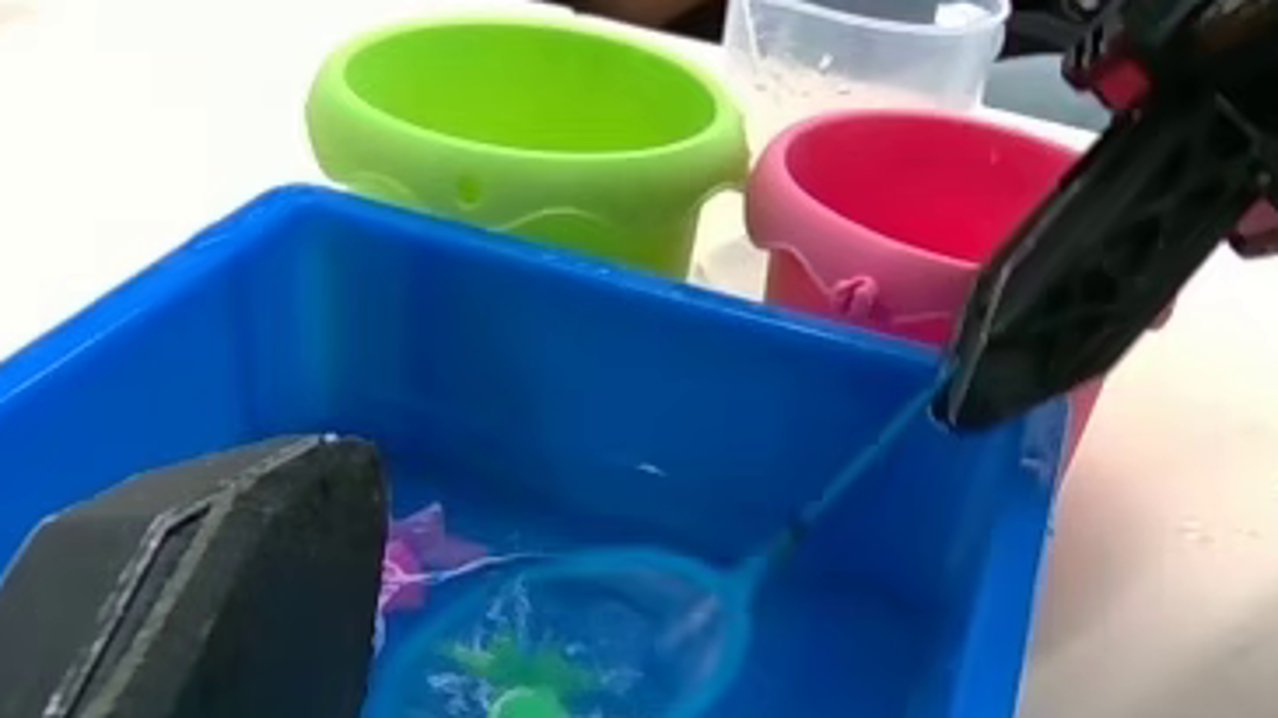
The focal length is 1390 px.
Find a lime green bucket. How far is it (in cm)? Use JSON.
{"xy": [544, 117], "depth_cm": 40.6}
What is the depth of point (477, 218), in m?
0.320
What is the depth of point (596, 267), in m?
0.306
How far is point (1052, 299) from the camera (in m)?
0.238
